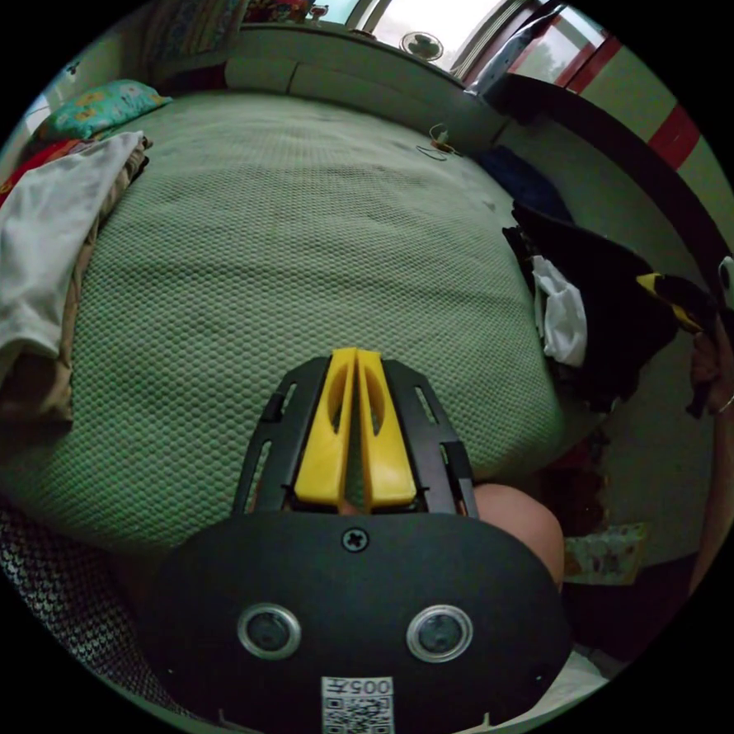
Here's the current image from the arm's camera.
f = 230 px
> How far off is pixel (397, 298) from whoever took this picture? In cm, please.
26 centimeters.
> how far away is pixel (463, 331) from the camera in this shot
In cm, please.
28 centimeters.
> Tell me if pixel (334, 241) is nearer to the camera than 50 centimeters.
Yep.
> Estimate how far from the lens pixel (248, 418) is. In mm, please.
166 millimeters.
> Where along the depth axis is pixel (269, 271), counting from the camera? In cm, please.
21 centimeters.
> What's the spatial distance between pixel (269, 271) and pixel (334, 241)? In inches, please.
4 inches.
